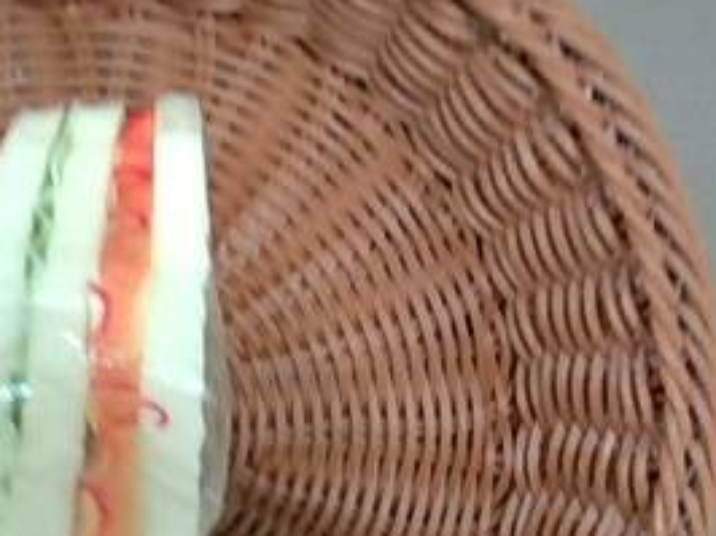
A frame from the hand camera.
- Identify the one closer to the camera: the sandwich at 68,459 or the point at 496,47.
1) the point at 496,47
2) the sandwich at 68,459
- 2
- What distance separates the point at 127,329 from the camera?
1) 20.5cm
2) 30.7cm
- 1
- Answer this for the image: the point at 71,526 closer to the camera than the point at 609,416?
1) Yes
2) No
- 1
